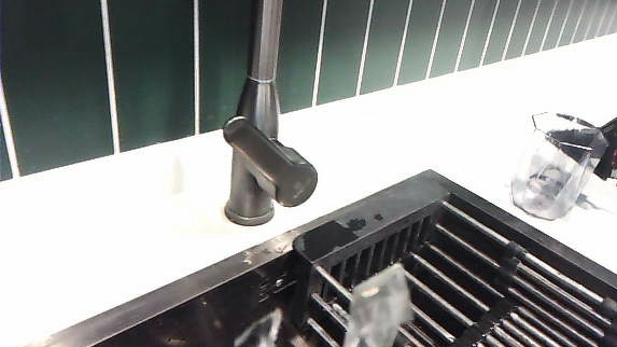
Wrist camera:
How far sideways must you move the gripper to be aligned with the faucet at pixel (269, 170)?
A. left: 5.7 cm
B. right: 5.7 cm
A. left: 5.7 cm

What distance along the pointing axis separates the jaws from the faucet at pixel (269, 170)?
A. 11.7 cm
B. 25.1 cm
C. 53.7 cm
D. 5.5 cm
B. 25.1 cm

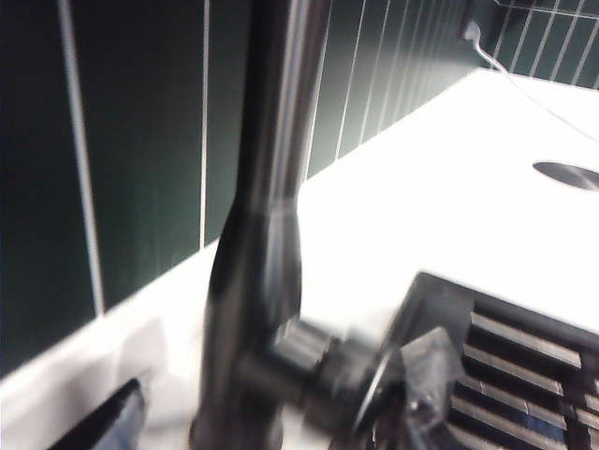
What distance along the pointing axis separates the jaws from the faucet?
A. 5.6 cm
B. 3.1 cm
A. 5.6 cm

